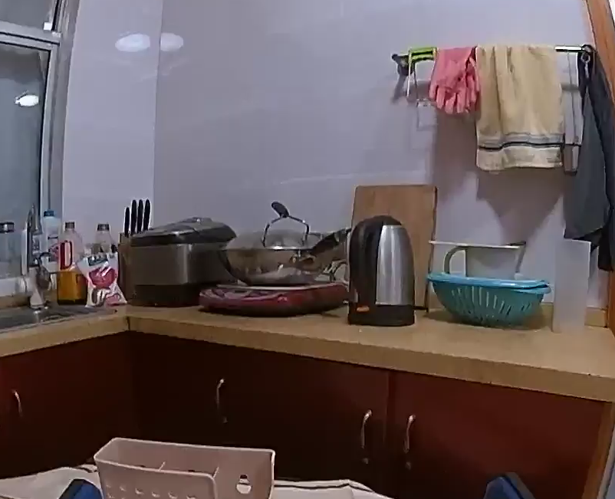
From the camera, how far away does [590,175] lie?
0.997 meters

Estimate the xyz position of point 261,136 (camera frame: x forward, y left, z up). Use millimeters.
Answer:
(1648, 160, 407)

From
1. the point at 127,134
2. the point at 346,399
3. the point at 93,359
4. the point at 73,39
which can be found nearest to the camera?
the point at 346,399

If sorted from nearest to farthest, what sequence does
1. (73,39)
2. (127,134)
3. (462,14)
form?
(462,14) < (73,39) < (127,134)

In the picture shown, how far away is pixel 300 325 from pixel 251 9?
133.8 centimetres

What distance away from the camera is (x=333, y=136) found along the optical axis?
149.8cm

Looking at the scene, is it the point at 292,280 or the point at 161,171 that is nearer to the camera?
the point at 292,280

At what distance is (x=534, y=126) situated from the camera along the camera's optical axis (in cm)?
108.1

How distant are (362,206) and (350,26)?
0.634m

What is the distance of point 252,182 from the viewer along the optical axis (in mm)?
1665

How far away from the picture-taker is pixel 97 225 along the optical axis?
149.0cm

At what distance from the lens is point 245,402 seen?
950 millimetres

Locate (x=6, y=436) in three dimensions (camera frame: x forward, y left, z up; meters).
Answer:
(0.816, 0.664, -0.375)

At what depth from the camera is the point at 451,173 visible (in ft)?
4.257

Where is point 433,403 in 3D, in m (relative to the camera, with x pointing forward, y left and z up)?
(0.741, -0.215, -0.252)

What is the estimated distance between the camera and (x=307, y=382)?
86.7 centimetres

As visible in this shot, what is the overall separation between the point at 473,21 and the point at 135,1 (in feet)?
4.699

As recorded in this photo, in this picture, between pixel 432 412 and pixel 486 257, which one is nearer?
pixel 432 412

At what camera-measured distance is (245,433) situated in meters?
0.951

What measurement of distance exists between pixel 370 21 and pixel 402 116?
0.364 m

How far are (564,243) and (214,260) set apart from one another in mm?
929

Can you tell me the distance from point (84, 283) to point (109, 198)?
0.497 metres

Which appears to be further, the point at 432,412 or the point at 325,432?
the point at 325,432
